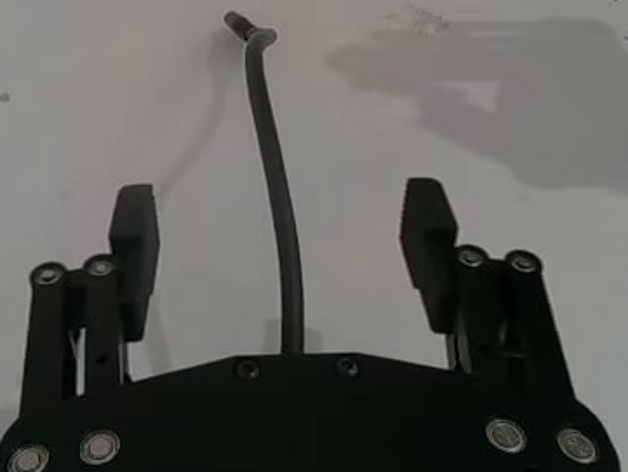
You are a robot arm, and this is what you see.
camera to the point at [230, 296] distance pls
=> 217 mm
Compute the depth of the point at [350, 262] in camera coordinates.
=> 230 mm
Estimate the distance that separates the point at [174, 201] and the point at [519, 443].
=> 158 mm
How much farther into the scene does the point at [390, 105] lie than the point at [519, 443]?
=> 171 mm
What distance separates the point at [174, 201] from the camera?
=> 237 mm
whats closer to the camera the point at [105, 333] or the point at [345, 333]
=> The point at [105, 333]
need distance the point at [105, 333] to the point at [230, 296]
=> 85 mm
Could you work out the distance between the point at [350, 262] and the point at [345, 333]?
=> 26 mm
